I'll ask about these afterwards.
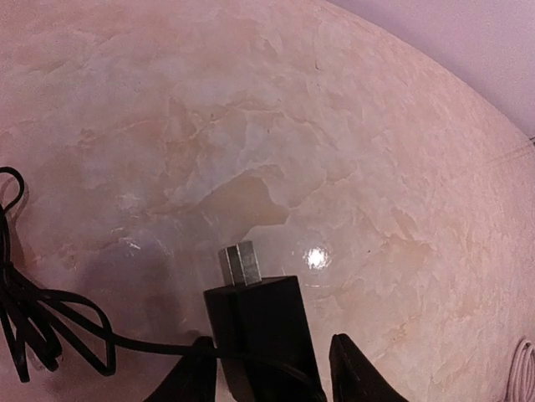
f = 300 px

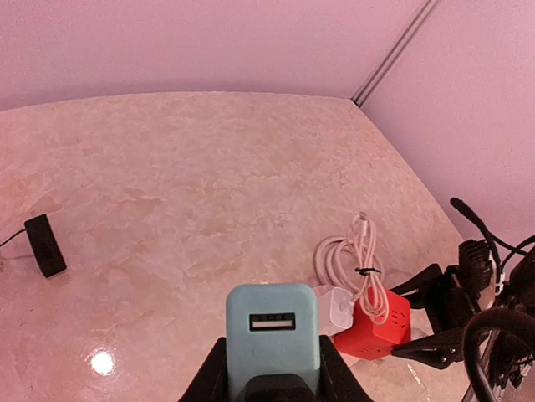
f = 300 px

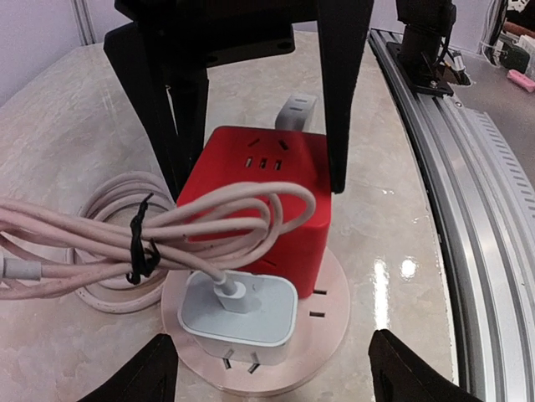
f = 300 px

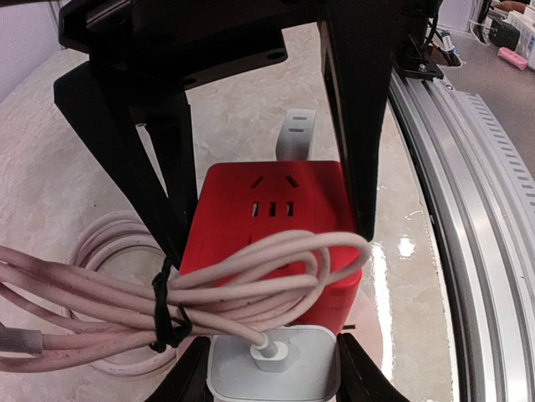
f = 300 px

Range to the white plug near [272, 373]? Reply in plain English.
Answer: The distance from the camera to the white plug near [272, 373] is 7.8 cm.
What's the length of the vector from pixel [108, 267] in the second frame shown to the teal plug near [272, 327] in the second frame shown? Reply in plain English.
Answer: From pixel [108, 267] in the second frame shown to the teal plug near [272, 327] in the second frame shown it is 25.0 cm.
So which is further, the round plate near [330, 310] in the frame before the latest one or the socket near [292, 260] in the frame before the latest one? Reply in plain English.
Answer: For the round plate near [330, 310] in the frame before the latest one versus the socket near [292, 260] in the frame before the latest one, the deeper object is the round plate.
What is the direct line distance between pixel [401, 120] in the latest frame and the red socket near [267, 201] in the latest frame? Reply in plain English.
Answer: The distance separating pixel [401, 120] in the latest frame and the red socket near [267, 201] in the latest frame is roughly 24.9 cm.
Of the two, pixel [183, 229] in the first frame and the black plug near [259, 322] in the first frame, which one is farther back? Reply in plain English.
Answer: Comparing how far pixel [183, 229] in the first frame and the black plug near [259, 322] in the first frame are from the camera, the farther is pixel [183, 229] in the first frame.
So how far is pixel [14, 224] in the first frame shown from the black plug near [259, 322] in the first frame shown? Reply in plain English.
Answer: The 3D distance between pixel [14, 224] in the first frame shown and the black plug near [259, 322] in the first frame shown comes to 10.2 cm.
